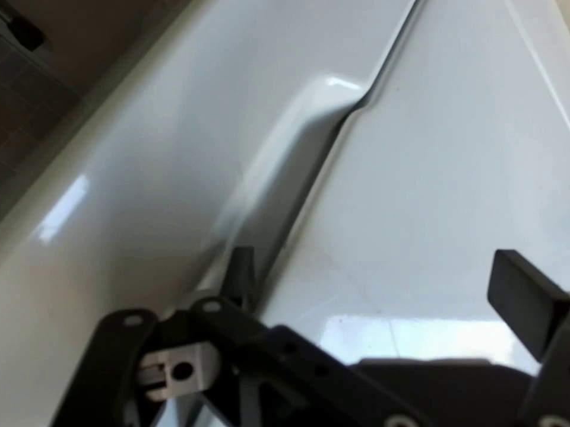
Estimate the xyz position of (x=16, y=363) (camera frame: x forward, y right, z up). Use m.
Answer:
(0.103, -0.063, -0.035)

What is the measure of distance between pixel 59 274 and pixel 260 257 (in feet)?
0.218

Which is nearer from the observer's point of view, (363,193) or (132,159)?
(132,159)

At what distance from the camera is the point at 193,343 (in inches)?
4.41

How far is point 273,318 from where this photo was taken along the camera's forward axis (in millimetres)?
149

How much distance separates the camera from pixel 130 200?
0.123m

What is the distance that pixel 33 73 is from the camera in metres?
0.953

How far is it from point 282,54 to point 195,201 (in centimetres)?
6.9

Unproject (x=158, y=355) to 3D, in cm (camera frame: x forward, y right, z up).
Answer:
(10.7, -3.1, -3.5)

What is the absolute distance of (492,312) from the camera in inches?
10.11

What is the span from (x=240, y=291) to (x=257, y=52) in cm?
8.7

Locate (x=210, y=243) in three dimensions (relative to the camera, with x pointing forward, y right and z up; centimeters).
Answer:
(14.1, -2.4, -1.0)

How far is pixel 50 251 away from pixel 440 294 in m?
0.179

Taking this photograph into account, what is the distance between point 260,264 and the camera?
15.6cm

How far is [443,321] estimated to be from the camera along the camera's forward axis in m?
0.221

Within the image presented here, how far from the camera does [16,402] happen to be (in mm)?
102

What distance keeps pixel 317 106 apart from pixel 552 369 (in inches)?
5.07

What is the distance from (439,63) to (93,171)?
191mm

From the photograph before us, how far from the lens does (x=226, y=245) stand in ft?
0.478

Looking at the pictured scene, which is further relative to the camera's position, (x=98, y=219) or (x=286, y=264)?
(x=286, y=264)

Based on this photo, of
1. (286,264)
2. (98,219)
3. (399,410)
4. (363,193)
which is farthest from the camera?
(363,193)

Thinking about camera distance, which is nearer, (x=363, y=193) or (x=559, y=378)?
(x=559, y=378)

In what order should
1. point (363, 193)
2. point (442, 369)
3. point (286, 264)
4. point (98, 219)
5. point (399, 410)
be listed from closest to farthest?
1. point (399, 410)
2. point (442, 369)
3. point (98, 219)
4. point (286, 264)
5. point (363, 193)
